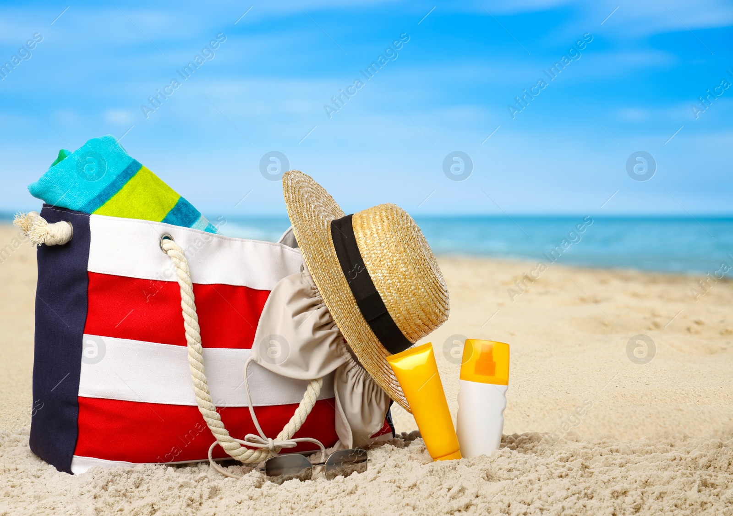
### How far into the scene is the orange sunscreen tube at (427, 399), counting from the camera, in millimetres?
942 mm.

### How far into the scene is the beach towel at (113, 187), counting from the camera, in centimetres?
96.0 cm.

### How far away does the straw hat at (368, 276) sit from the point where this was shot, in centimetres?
95.8 cm.

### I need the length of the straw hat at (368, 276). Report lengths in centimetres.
36.0 cm.

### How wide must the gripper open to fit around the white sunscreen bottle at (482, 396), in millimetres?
62 mm.

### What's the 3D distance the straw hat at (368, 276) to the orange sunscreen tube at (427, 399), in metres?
0.181 m.

